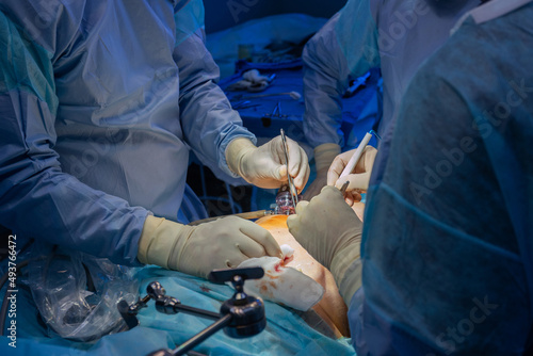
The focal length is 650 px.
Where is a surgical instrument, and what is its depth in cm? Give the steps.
Position in the image: (288, 174)
Opposite edges: (281, 129), (295, 207)
Apparent span = √((295 − 281)² + (207 − 129)²) = 79 px
True span ≈ 14.0 cm
Depth = focal length × true span ÷ apparent span = 650 × 14.0 ÷ 79 = 115.2 cm
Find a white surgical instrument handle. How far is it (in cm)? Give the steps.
Position in the image: (356, 156)
Opposite edges: (339, 178), (370, 132)
Apparent span = √((370 − 339)² + (178 − 132)²) = 55 px
True span ≈ 9.9 cm
Depth = focal length × true span ÷ apparent span = 650 × 9.9 ÷ 55 = 117.0 cm
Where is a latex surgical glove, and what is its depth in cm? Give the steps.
Position in the image: (204, 244)
Opposite edges: (139, 245), (276, 243)
Apparent span = √((276 − 139)² + (245 − 243)²) = 137 px
True span ≈ 21.1 cm
Depth = focal length × true span ÷ apparent span = 650 × 21.1 ÷ 137 = 100.1 cm
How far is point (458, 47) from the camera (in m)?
0.630
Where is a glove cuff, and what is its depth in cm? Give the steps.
Position in the image: (162, 242)
Opposite edges: (143, 262), (180, 224)
Apparent span = √((180 − 143)² + (262 − 224)²) = 53 px
True span ≈ 8.2 cm
Depth = focal length × true span ÷ apparent span = 650 × 8.2 ÷ 53 = 100.6 cm
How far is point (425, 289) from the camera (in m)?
0.652
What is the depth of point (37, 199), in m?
0.942
